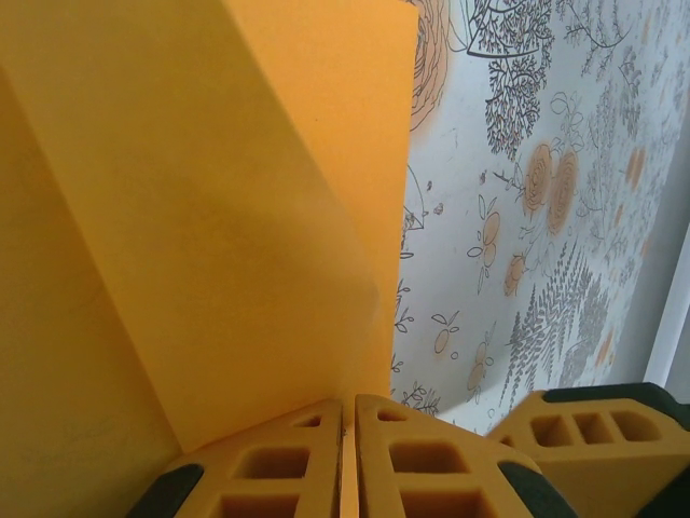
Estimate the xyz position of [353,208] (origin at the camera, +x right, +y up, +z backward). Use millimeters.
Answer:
(3, 10, -86)

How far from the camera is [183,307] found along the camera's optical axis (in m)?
0.063

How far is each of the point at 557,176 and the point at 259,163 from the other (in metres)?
0.166

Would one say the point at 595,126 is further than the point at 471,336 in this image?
Yes

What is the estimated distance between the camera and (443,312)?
5.17 inches

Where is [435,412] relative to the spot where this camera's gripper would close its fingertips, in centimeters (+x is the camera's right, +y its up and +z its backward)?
(3.1, -1.8, -5.2)

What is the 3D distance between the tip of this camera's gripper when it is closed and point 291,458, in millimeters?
24

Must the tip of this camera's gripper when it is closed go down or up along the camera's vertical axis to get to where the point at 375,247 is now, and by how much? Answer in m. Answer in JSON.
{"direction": "up", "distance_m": 0.037}

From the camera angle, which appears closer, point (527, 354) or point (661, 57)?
point (527, 354)

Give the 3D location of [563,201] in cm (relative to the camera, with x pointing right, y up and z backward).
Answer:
(10.7, 2.8, -20.3)

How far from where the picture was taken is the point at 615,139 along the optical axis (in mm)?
259

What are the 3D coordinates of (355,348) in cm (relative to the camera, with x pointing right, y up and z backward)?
(0.3, -2.0, -9.5)

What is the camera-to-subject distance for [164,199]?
5.7 centimetres

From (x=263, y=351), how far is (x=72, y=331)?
0.031 metres

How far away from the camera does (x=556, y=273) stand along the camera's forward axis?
0.227 metres

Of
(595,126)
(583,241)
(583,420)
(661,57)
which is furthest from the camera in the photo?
(661,57)

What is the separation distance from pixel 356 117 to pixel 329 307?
37 millimetres

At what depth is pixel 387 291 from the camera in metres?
0.102

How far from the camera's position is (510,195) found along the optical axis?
0.151 m

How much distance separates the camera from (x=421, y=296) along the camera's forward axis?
0.118m

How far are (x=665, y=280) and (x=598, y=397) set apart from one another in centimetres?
62.1

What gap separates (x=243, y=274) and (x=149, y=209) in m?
0.018

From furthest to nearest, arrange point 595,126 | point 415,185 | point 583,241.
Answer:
point 583,241 → point 595,126 → point 415,185

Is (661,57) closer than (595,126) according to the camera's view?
No

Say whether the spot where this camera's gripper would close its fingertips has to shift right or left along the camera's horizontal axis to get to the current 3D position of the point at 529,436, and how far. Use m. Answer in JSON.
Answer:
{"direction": "right", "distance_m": 0.052}

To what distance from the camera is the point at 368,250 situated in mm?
93

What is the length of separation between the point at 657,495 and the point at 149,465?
0.135 m
